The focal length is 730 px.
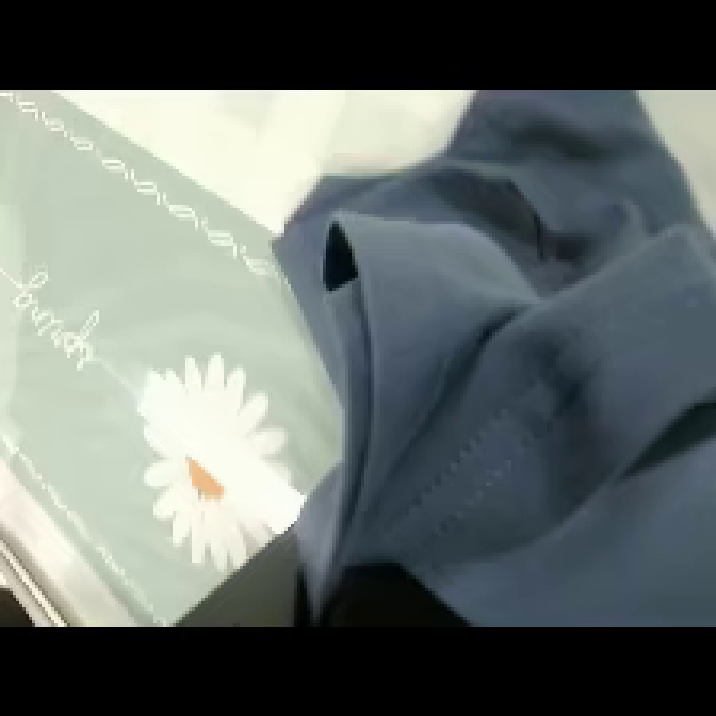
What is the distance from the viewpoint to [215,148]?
1.361 feet

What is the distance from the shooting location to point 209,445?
44.5cm

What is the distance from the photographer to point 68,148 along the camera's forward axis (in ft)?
1.662

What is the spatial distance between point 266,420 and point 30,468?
0.265 metres

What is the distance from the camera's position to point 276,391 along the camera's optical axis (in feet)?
1.323

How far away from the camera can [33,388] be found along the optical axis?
568 millimetres

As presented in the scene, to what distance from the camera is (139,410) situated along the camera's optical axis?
0.487m

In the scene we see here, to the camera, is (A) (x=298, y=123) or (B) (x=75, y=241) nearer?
(A) (x=298, y=123)

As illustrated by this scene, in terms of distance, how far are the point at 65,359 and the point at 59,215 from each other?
0.337 ft

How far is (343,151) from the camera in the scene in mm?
357

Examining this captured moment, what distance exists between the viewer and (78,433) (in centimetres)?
53.6

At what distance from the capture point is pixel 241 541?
43.5 cm

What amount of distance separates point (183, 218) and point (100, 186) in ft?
0.288

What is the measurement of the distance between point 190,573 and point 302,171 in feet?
0.844

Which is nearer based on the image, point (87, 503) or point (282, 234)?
point (282, 234)

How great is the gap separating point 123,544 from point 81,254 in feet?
0.672

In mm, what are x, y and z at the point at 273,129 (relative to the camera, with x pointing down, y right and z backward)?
(-141, -20, -385)

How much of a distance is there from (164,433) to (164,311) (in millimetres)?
78

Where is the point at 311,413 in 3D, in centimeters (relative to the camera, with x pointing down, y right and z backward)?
(0.9, 0.0, -38.9)

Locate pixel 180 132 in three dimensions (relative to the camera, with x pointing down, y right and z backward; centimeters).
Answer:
(-15.7, -7.7, -43.2)
